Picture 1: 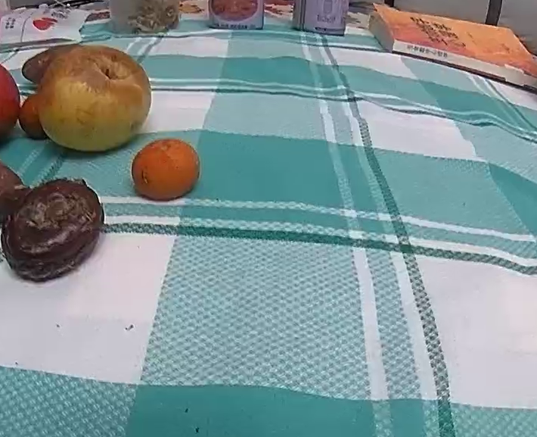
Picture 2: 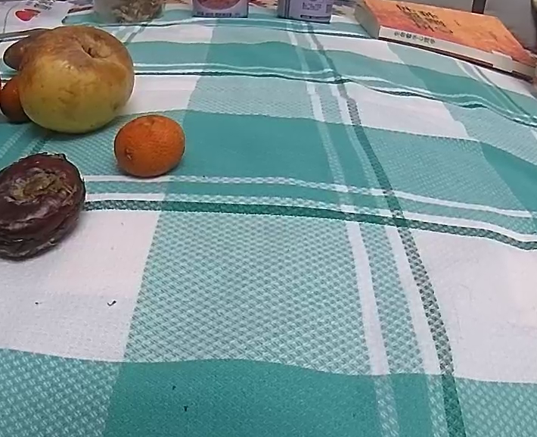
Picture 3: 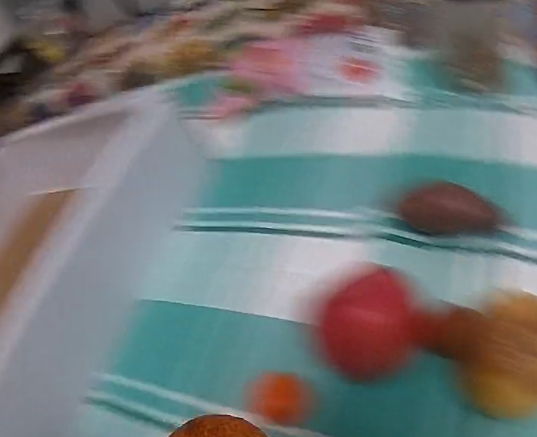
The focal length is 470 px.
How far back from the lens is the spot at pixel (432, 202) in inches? 12.1 inches.
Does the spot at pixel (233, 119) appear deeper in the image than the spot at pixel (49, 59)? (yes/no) No.
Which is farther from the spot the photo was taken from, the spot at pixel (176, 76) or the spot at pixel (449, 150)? The spot at pixel (176, 76).
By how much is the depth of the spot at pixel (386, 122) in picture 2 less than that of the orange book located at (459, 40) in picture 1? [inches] 9.0 inches.
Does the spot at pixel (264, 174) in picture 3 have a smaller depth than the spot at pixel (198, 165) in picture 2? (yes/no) No.
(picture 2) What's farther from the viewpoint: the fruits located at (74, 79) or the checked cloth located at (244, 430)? The fruits.
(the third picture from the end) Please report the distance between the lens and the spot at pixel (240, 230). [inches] 7.9 inches.
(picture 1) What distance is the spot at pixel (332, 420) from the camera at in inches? 5.1 inches.
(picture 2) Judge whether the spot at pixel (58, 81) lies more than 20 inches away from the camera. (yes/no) No.
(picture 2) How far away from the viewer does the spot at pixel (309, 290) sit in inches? 6.1 inches.
